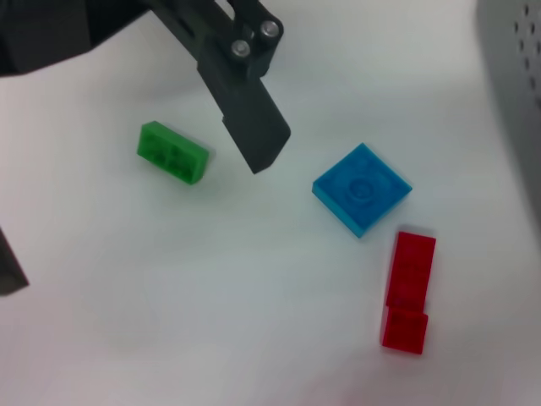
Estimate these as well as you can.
Give me the width of the green block @ (183, 158), please. Answer in millimeters. Reply in plain English. -> Somewhere near 17 mm.
Depth estimate for the dark red block @ (414, 251), please. Answer in millimeters. Reply in plain English. -> It's 216 mm away.
camera to the green block @ (183, 158) distance pls
Answer in millimeters. Reply in plain English. -> About 233 mm.
For my lab report, what is the width of the dark red block @ (414, 251) (millimeters)? Reply in plain English. -> It measures about 15 mm.
